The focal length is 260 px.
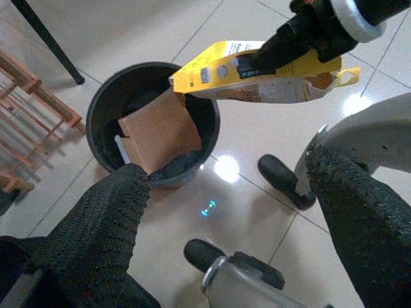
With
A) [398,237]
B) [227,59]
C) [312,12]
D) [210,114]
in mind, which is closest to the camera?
[398,237]

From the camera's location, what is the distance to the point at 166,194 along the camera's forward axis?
0.669 metres

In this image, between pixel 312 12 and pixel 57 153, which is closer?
pixel 312 12

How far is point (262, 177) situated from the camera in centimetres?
69.0

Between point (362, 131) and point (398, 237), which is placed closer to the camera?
point (398, 237)

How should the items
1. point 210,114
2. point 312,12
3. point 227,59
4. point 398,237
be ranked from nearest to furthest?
1. point 398,237
2. point 312,12
3. point 227,59
4. point 210,114

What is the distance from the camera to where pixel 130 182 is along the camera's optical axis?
8.6 cm

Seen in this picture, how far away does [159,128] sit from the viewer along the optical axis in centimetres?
58.5

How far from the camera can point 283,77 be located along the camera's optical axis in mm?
276

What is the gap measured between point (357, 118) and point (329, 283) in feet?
1.651

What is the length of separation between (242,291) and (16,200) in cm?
64.0

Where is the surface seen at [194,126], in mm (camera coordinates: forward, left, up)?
(593, 29, 65)

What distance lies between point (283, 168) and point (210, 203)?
0.700ft

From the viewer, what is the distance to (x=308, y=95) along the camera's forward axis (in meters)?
0.286

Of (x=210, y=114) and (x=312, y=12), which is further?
(x=210, y=114)

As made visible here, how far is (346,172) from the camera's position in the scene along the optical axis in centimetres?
8.1

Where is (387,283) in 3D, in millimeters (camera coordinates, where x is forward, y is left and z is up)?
(61, -42, -30)

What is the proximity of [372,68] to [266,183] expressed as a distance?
0.480 meters

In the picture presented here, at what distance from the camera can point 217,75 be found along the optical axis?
11.91 inches

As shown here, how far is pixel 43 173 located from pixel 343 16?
716 millimetres

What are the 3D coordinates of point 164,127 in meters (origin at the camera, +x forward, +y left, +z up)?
(0.587, 0.097, 0.063)

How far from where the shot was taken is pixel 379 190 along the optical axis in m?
0.071

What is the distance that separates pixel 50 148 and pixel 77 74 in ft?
0.701
